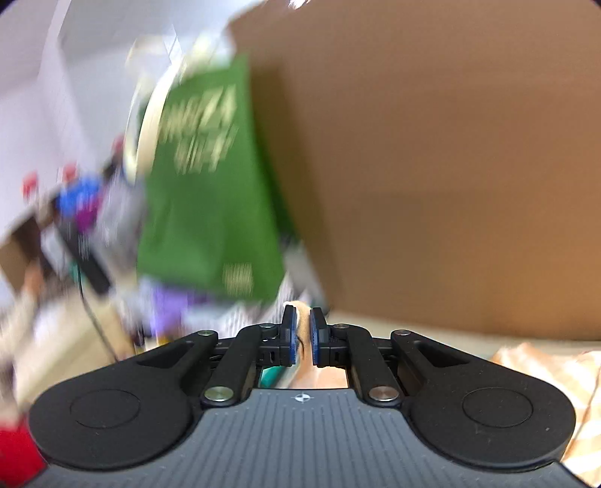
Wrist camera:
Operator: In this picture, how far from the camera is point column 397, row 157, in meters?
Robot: 0.292 m from the camera.
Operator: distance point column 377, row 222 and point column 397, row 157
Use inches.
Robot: They're about 3.8 in apart.
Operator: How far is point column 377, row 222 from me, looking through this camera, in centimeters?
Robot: 36.0 cm from the camera.
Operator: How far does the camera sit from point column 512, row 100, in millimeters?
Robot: Depth: 188 mm.
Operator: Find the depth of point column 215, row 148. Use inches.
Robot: Approximately 12.3 in.
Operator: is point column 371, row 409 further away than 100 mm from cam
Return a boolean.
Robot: False
